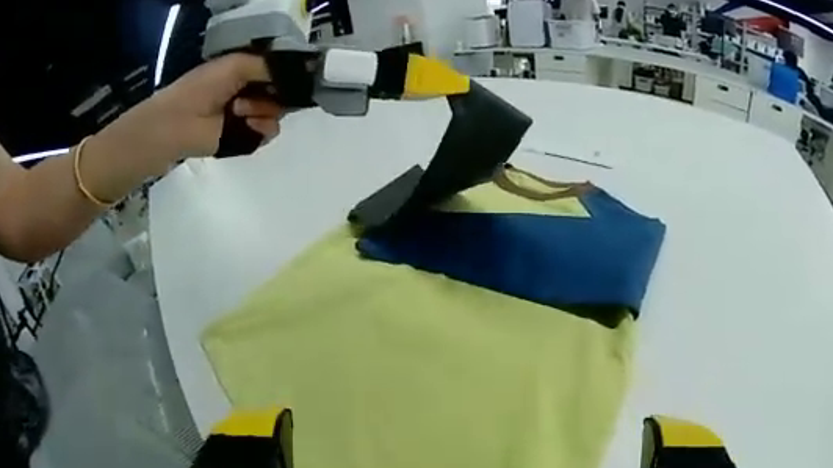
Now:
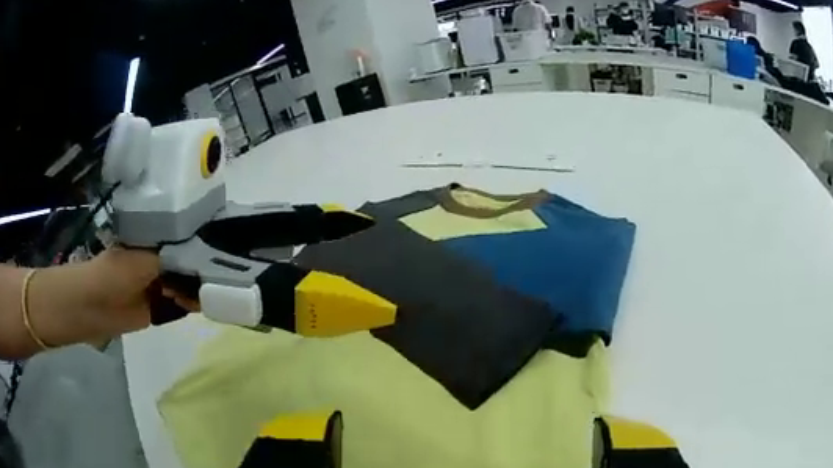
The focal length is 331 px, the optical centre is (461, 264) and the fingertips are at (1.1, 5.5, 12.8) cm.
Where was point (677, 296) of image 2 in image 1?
[694, 292]
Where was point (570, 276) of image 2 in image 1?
[608, 260]
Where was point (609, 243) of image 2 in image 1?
[643, 237]
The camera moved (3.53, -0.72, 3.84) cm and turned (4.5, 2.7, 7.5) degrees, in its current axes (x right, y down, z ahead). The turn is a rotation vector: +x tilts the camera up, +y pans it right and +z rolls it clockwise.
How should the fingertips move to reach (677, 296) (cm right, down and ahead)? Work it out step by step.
Match in image 1: (694, 292)
Lens distortion: too large to triangulate
Depth ~ 21.9 cm
Right of the camera ~ 16.9 cm
Down from the camera ~ 2.5 cm
From the fingertips = (right, down, depth) - fingertips = (16.9, 2.5, 21.9) - (1.1, 5.5, 12.8) = (15.8, -3.0, 9.1) cm
Between the fingers? no
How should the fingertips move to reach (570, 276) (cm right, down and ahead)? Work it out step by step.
Match in image 1: (608, 260)
Lens distortion: too large to triangulate
Depth ~ 25.4 cm
Right of the camera ~ 8.7 cm
Down from the camera ~ 0.9 cm
From the fingertips = (right, down, depth) - fingertips = (8.7, 0.9, 25.4) - (1.1, 5.5, 12.8) = (7.6, -4.6, 12.6) cm
Between the fingers? no
